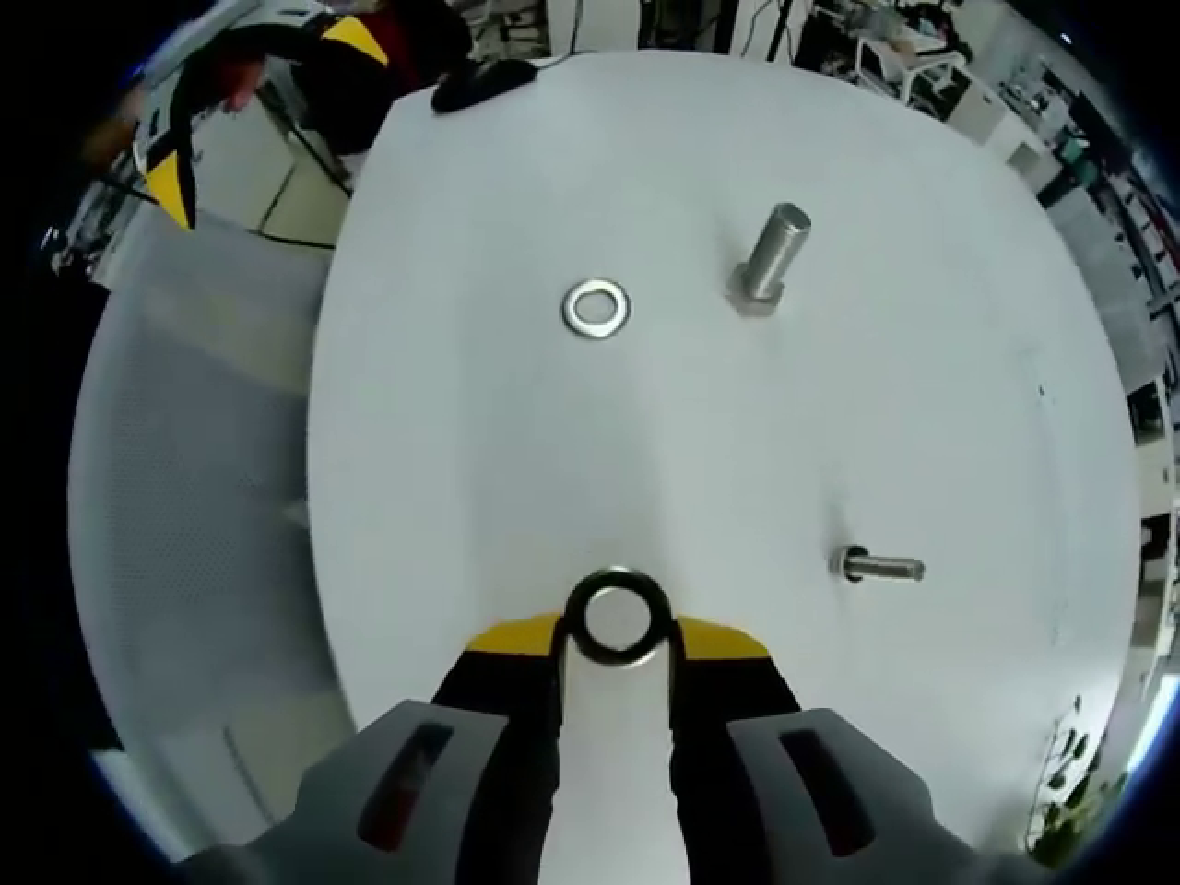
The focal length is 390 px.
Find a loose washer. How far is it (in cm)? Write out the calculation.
Position in the image: (594, 306)
Endpoints: (561, 309), (629, 309)
Apparent size = 629 − 561 = 68 px
True size ≈ 3.6 cm
Distance = focal length × true size ÷ apparent size = 390 × 3.6 ÷ 68 = 20.6 cm
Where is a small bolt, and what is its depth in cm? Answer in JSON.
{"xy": [880, 566], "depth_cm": 13.4}
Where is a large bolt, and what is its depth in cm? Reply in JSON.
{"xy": [773, 255], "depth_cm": 15.3}
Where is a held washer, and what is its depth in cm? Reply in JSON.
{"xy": [618, 578], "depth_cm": 12.9}
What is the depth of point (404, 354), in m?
0.196
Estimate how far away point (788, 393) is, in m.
0.187
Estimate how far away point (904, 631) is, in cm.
15.9
